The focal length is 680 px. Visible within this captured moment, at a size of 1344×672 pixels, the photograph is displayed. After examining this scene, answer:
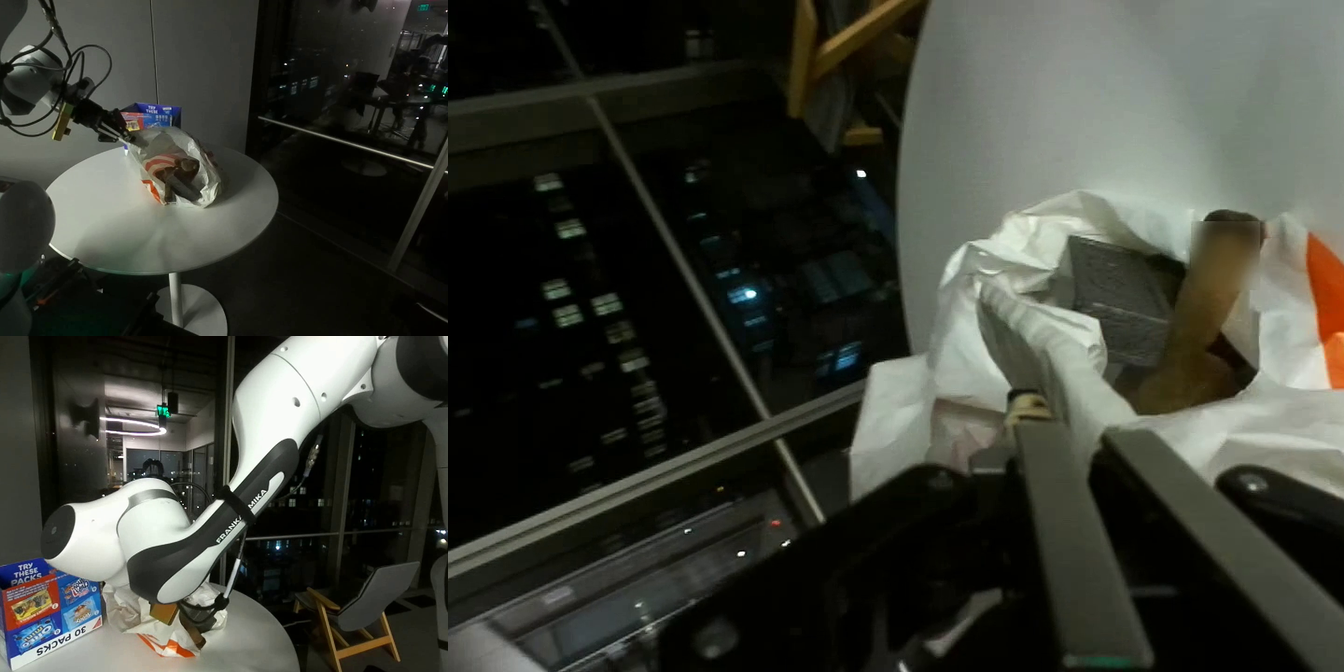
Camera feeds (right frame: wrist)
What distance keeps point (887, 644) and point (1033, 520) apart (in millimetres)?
30

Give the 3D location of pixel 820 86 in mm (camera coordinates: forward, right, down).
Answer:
(1987, -218, -720)

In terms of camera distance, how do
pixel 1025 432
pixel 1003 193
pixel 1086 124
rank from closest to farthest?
1. pixel 1025 432
2. pixel 1086 124
3. pixel 1003 193

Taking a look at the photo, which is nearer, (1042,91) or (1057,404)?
(1057,404)

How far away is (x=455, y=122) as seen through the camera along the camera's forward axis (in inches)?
110.57

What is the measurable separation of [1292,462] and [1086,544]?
104mm

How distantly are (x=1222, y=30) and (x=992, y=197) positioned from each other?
0.229 meters

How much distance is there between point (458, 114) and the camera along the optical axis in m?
2.792

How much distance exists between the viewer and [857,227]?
294.2 cm

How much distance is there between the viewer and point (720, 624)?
3.27 inches

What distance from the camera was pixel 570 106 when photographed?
9.854 ft

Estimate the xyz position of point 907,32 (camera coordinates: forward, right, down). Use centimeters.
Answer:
(194.5, 3.1, -85.9)

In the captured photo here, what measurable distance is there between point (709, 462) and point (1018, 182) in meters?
1.613

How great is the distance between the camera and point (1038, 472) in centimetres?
11.4

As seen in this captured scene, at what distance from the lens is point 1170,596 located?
0.310ft

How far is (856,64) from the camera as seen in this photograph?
1971 millimetres

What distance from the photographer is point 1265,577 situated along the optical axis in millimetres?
86

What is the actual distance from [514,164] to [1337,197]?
326.8 centimetres

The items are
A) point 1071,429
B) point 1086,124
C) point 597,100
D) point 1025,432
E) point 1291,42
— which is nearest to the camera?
point 1025,432

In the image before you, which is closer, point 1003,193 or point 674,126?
point 1003,193

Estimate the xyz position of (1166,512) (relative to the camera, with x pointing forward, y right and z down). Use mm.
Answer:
(104, 42, 27)

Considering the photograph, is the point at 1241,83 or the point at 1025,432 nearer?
the point at 1025,432
